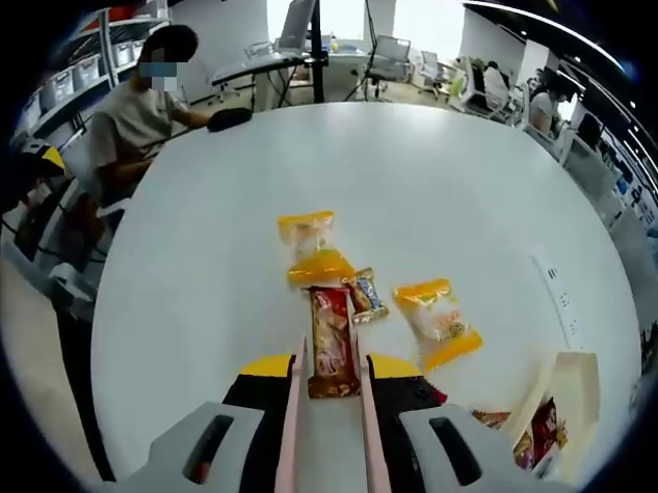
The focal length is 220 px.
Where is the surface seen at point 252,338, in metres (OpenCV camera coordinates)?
(-0.060, 0.071, 0.151)

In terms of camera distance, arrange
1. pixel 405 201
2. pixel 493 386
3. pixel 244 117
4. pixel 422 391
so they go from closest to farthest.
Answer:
pixel 422 391
pixel 493 386
pixel 405 201
pixel 244 117

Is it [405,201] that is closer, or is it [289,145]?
[405,201]

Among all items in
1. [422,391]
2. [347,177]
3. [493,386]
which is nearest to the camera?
[422,391]

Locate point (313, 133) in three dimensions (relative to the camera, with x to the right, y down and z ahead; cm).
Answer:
(-2.6, -18.7, 32.8)

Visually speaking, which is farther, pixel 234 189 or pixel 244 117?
pixel 244 117

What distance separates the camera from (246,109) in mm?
373

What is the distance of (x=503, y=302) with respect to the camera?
161 millimetres

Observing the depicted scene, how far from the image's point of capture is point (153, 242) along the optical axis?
0.205m

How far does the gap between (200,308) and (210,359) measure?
4.7cm

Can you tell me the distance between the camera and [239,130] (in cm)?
35.5

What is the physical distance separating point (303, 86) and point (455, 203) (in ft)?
12.025

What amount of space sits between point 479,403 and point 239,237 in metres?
0.269

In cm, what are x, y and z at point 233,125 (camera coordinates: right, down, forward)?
(-19.5, -24.9, 36.7)

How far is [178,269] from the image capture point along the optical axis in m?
0.185

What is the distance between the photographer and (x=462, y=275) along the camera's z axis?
0.180 m

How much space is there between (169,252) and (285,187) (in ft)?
0.505

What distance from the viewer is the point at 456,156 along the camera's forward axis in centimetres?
30.3

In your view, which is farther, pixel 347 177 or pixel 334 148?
pixel 334 148

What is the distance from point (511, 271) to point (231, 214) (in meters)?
0.320

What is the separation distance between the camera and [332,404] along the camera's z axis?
124 millimetres

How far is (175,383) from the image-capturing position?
0.123m

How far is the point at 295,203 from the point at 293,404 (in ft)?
0.655
